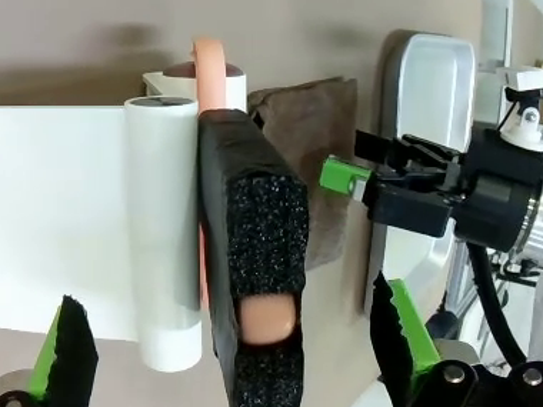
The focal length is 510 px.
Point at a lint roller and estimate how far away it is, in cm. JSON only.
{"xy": [163, 233], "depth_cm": 18.0}
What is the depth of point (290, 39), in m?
0.373
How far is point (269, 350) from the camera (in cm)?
13.3
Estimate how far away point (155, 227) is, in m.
0.179
